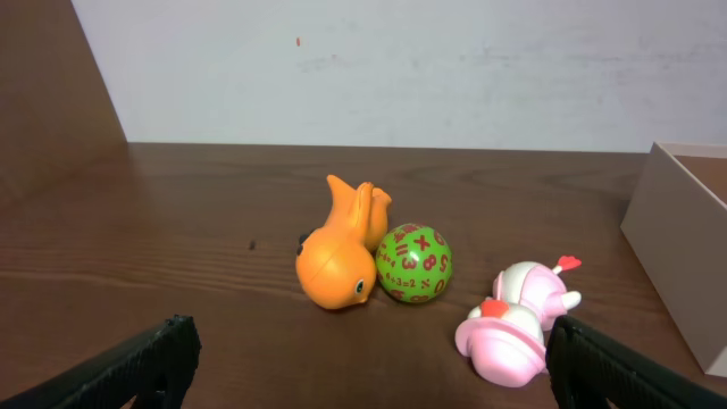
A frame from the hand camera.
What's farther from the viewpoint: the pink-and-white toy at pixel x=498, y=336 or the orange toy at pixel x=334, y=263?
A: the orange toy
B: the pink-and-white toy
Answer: A
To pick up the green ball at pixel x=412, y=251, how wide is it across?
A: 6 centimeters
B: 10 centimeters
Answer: A
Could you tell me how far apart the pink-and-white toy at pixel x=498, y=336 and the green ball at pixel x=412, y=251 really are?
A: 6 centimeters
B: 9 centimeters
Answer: B
